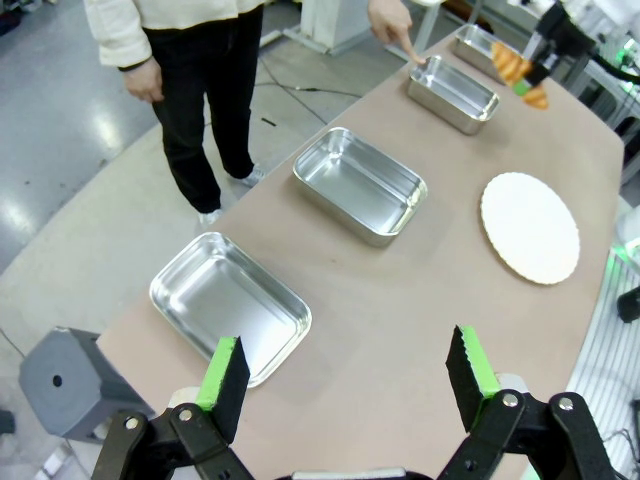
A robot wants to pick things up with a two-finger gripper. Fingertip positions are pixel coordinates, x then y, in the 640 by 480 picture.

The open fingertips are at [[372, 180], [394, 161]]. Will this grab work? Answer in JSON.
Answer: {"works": true}

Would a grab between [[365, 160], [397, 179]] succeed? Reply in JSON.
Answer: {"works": false, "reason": "too_narrow"}

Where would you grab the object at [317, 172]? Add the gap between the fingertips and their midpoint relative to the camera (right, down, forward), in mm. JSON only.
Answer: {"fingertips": [[392, 220], [409, 233]], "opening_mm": 31, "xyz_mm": [123, -28, 539]}

